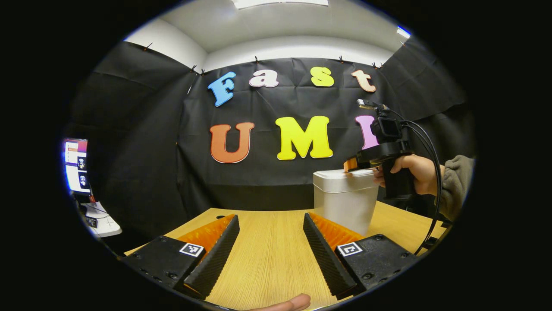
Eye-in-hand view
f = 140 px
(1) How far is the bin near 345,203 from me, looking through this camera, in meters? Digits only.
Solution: 0.312
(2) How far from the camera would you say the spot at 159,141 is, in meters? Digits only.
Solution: 0.623
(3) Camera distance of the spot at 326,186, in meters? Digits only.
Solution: 0.336
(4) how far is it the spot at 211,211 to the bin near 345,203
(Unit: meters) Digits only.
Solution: 0.663
